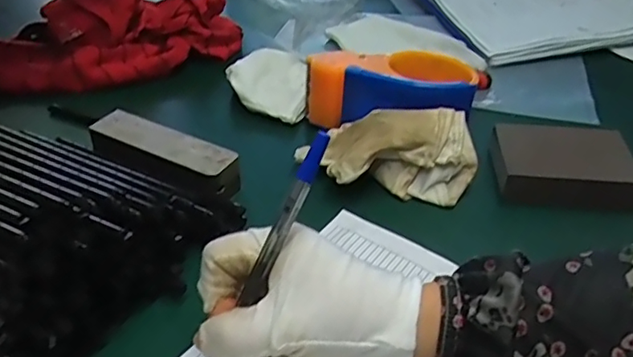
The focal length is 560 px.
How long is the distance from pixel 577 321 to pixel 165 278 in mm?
220

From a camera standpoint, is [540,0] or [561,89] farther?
[540,0]

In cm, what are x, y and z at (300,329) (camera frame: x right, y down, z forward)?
(-0.7, 6.8, 25.3)

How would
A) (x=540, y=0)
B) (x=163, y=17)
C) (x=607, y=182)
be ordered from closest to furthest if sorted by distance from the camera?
(x=607, y=182)
(x=163, y=17)
(x=540, y=0)

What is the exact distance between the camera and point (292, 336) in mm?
252

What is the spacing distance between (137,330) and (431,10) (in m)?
0.538

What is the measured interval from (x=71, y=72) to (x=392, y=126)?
0.314m

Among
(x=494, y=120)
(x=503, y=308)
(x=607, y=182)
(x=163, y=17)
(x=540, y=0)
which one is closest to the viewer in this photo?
(x=503, y=308)

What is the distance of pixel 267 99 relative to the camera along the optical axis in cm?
50.0

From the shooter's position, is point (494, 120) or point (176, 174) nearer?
point (176, 174)

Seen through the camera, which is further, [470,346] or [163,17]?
[163,17]

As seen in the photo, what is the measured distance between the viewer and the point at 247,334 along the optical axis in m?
0.256

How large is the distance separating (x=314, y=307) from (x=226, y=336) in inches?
1.73

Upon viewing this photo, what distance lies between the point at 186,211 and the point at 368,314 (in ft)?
0.474

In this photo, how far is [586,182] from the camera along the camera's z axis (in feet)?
1.299

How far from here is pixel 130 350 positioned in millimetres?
307

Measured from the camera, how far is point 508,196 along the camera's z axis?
0.405 m

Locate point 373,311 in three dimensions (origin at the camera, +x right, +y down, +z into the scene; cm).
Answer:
(2.6, 6.1, 25.8)

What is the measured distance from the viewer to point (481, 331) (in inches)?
9.72

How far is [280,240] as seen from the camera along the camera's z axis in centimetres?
26.9

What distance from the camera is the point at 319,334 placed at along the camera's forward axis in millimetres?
254

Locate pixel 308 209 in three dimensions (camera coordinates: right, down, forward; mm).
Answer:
(-6, 23, 415)
